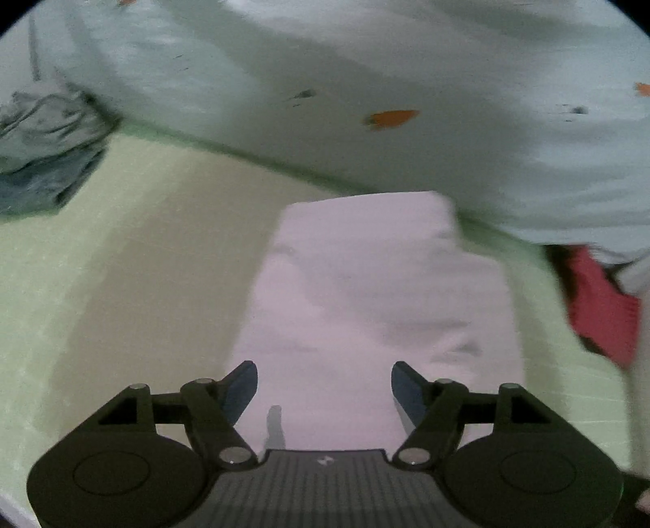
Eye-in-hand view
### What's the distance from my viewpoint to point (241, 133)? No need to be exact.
44 centimeters.

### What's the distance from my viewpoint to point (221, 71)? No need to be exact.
34 centimeters.

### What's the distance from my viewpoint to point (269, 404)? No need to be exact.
26 centimeters.

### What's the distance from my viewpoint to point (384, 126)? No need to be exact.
37 centimeters.

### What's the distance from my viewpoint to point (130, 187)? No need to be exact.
38 centimeters.

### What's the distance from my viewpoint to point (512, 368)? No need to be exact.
36 centimeters.

